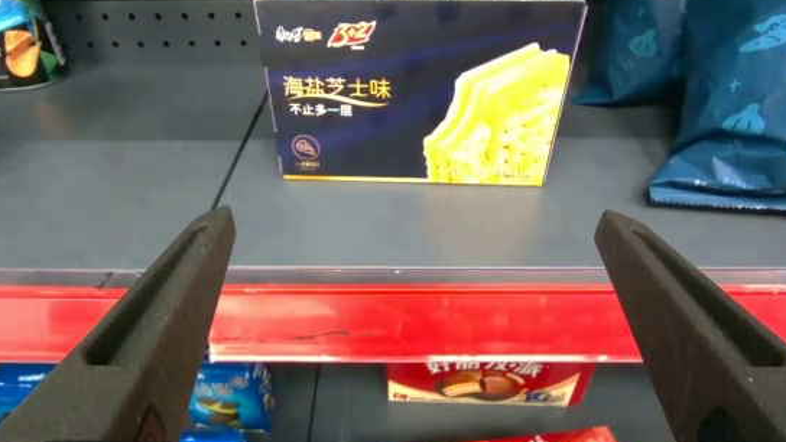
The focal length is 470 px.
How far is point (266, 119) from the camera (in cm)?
38.1
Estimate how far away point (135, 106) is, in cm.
39.3
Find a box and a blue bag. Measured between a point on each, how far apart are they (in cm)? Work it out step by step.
Box: at (418, 70), depth ~ 27.6 cm
Blue bag: at (760, 146), depth ~ 26.7 cm
Gap across the image ~ 20.1 cm
Depth gap = 27.6 - 26.7 = 0.9 cm
Straight-line distance = sqrt(gap across the image**2 + depth gap**2) = sqrt(20.1**2 + 0.9**2) = 20.1 cm
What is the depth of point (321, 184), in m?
0.313
